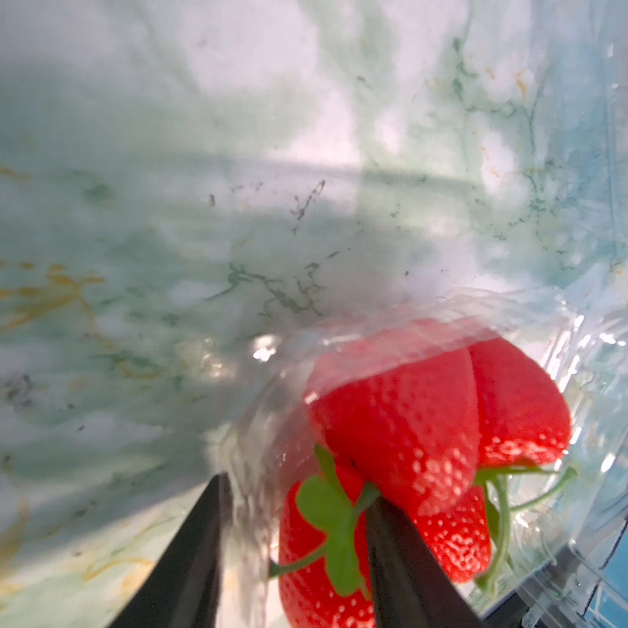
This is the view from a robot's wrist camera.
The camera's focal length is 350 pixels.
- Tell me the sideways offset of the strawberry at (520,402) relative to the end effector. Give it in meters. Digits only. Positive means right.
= 0.06
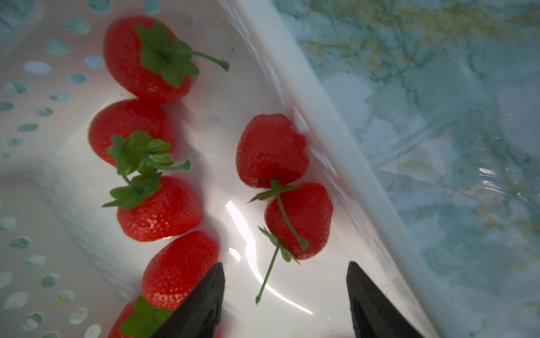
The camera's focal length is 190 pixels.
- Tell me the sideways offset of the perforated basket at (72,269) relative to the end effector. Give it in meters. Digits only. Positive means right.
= -0.16
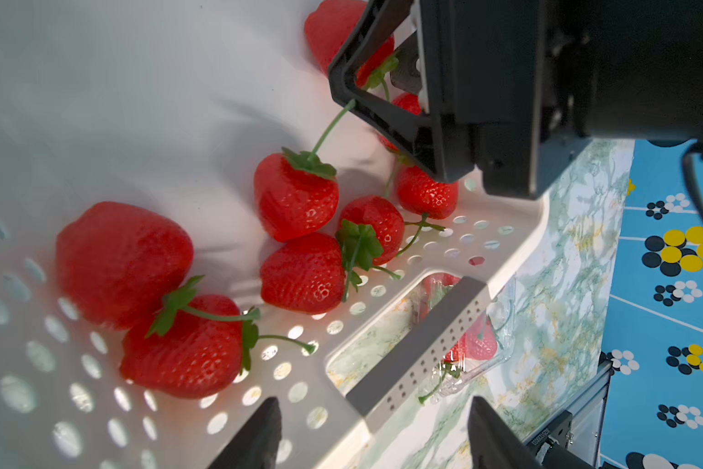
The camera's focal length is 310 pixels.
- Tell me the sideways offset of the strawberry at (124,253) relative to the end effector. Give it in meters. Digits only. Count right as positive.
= -0.09
